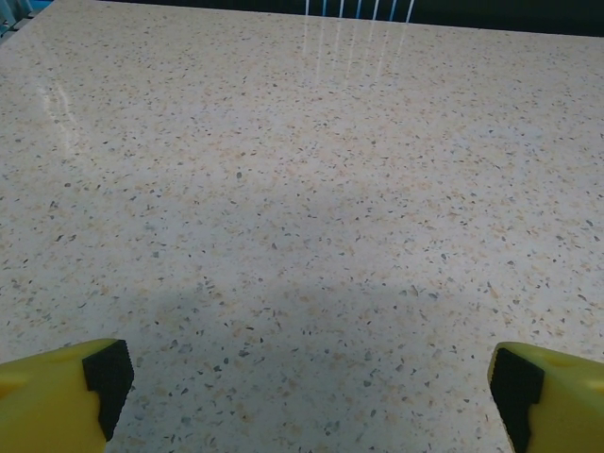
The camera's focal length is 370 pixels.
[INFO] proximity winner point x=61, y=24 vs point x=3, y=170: point x=3, y=170
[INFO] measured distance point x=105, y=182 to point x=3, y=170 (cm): 6.3
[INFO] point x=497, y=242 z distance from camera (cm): 20.3
